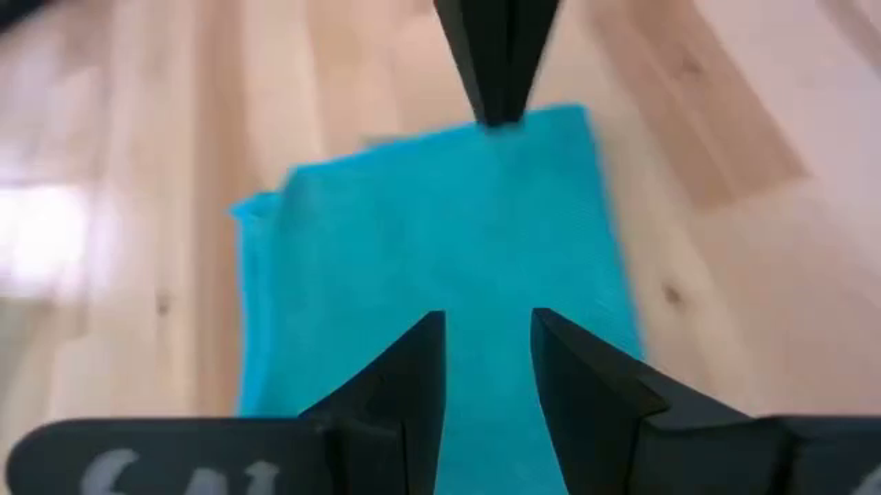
How far forward along the gripper's axis does the teal towel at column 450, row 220 sit relative to the gripper's fingertips, in mm?
82
To get the tool pointing straight at the teal towel, which way do I go and by how much, in mm?
left 8 / up 4
